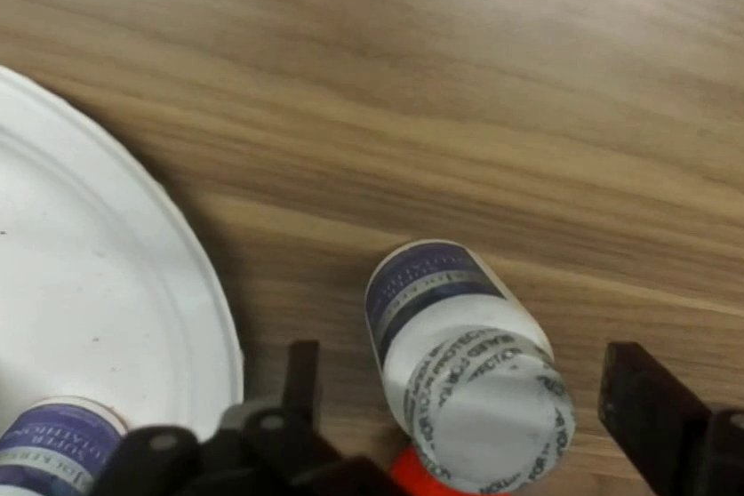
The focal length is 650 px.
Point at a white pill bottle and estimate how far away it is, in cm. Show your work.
Position in the image: (481, 406)
Edges: (385, 394), (545, 335)
Size in the image = √((545 − 385)² + (394 − 335)²) = 171 px
Actual size ≈ 4.4 cm
Distance = focal length × actual size / size in the image = 650 × 4.4 / 171 = 16.7 cm
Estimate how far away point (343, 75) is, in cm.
20.5
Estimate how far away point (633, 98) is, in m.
0.213
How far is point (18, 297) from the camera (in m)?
0.221
